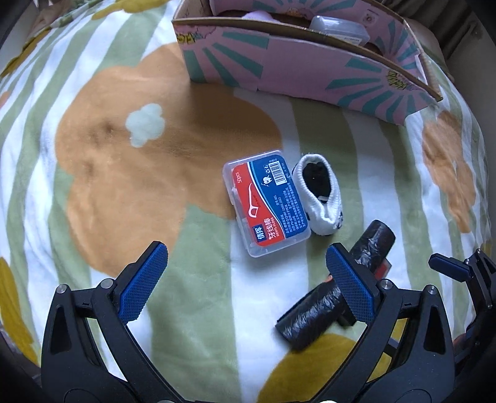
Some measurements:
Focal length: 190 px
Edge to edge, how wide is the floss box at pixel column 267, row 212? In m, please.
0.05 m

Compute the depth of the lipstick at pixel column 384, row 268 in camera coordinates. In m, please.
0.15 m

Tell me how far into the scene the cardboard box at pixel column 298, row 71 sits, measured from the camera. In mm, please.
164 mm

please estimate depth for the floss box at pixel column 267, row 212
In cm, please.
14 cm

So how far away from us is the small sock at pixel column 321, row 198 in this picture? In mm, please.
144 mm

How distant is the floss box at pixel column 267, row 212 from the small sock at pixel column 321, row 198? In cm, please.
4 cm

